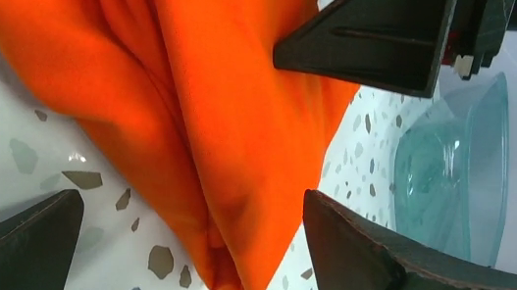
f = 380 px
Q: Along the approach direction, how far must the gripper still advance to reach the cloth seen at 138,11? No need to be exact.
A: about 4 centimetres
Q: Is the gripper lined up with the cloth seen at 138,11 to within 3 centimetres?
A: nope
